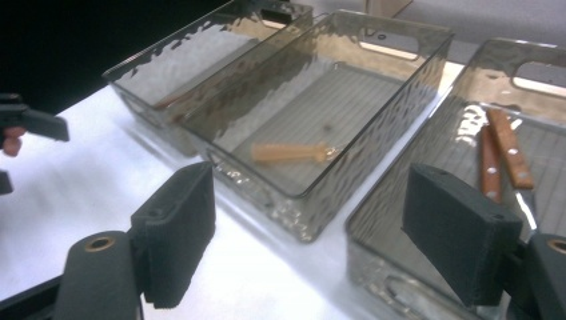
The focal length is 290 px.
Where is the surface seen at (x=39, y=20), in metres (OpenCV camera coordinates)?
(-0.489, -0.281, 0.580)

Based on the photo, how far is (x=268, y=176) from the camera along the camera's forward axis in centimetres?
31.1

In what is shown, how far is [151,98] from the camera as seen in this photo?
1.438ft

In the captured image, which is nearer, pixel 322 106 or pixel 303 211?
pixel 303 211

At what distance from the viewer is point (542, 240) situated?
0.203 feet

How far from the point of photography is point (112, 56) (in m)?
0.71

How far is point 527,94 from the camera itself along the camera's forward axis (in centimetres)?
29.2

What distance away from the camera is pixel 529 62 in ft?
0.90

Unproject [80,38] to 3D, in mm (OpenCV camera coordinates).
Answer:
(-451, -274, 643)

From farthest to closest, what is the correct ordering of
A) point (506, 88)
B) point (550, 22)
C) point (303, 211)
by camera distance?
1. point (550, 22)
2. point (506, 88)
3. point (303, 211)

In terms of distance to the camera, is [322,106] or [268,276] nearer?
[268,276]

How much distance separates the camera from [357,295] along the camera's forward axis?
22.2 centimetres

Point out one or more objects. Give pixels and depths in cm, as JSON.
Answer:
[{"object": "wooden-handled fork", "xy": [287, 154], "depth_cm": 31.5}]

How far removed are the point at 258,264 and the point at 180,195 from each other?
0.20 metres

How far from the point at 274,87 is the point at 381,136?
15.0cm

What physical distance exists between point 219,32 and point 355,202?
36.7cm

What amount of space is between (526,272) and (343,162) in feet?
0.54

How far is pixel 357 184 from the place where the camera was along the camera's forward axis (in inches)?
10.90
